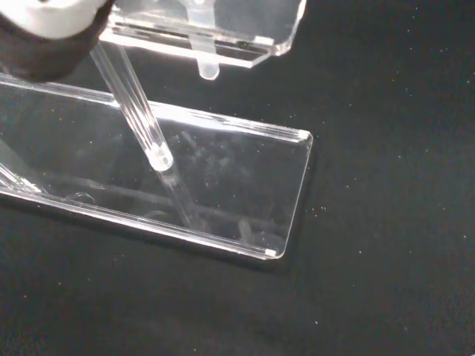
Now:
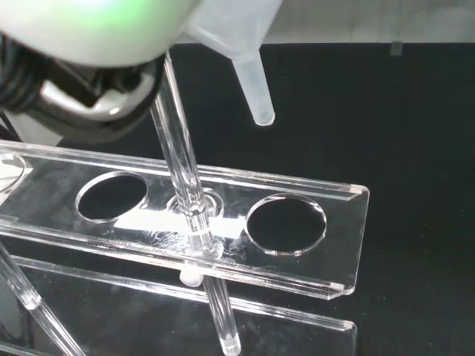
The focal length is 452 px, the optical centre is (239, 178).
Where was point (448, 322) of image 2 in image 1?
[424, 132]
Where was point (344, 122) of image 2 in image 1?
out of view
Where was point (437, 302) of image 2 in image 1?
[414, 109]
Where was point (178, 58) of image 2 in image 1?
out of view
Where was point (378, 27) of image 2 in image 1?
out of view
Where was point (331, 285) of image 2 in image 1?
[255, 40]
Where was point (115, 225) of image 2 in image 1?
out of view
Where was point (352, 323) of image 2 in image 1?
[308, 133]
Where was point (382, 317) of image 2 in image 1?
[345, 127]
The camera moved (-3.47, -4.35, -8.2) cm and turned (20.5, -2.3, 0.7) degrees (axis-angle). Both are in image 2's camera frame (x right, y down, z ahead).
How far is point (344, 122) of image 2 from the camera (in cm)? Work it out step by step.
Match in image 1: out of view, so can't triangulate
Depth by eye: about 61.5 cm
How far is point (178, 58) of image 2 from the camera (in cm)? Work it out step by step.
Match in image 1: out of view, so can't triangulate
Depth by eye: about 81.3 cm
